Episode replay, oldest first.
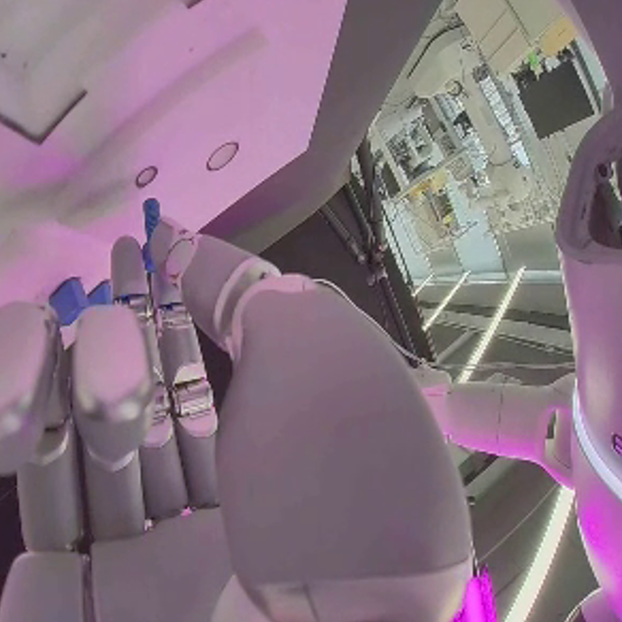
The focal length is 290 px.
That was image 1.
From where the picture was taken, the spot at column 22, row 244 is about 82 millimeters away.
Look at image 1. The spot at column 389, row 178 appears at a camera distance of 3182 millimeters.
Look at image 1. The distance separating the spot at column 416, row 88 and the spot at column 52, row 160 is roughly 3069 millimeters.
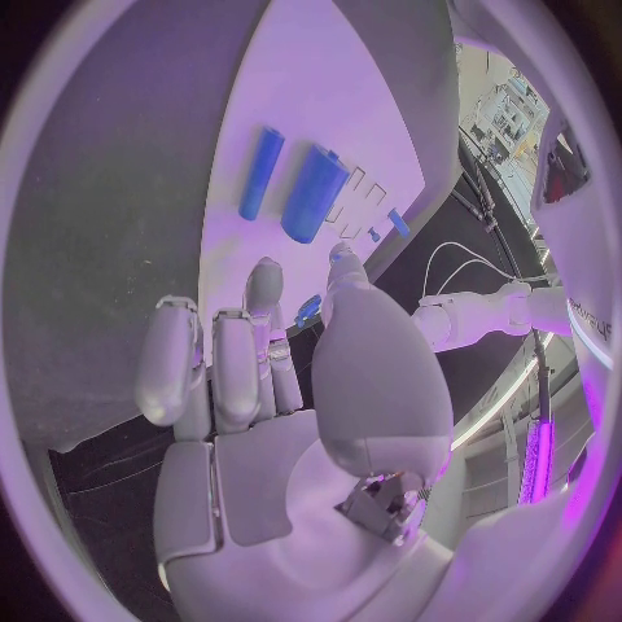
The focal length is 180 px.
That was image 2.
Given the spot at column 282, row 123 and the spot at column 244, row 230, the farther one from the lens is the spot at column 244, row 230.
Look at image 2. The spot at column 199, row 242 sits 116 millimeters from the camera.
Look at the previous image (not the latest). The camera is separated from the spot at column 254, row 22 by 90 millimeters.
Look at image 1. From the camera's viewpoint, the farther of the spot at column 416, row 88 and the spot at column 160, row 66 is the spot at column 416, row 88.
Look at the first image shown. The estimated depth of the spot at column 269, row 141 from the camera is 192 millimeters.
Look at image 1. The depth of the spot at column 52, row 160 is 68 millimeters.
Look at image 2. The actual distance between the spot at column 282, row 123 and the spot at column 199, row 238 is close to 88 millimeters.
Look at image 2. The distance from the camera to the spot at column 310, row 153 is 103 millimeters.
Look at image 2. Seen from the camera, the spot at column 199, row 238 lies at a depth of 114 millimeters.
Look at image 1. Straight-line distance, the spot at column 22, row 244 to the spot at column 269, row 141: 163 millimeters.
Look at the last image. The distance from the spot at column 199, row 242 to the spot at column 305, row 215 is 84 millimeters.
